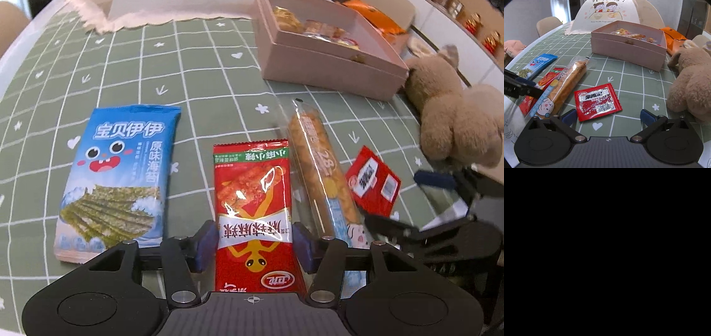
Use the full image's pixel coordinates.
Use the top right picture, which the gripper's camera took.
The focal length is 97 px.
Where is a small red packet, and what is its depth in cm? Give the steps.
Pixel: (597, 102)
Endpoints: (576, 106), (617, 97)
Span in the image = √((617 − 576)² + (106 − 97)²) = 42 px
Physical span ≈ 7.0 cm
Depth = focal length × physical span ÷ span in the image = 97 × 7.0 ÷ 42 = 16.2 cm
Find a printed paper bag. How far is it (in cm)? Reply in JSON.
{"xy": [607, 13], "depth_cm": 35.5}
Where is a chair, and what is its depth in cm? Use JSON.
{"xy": [546, 24], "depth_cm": 76.5}
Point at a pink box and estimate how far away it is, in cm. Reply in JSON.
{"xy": [627, 51], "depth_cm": 21.9}
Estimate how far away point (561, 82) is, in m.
0.152
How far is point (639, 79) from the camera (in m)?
0.199
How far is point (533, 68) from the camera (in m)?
0.210
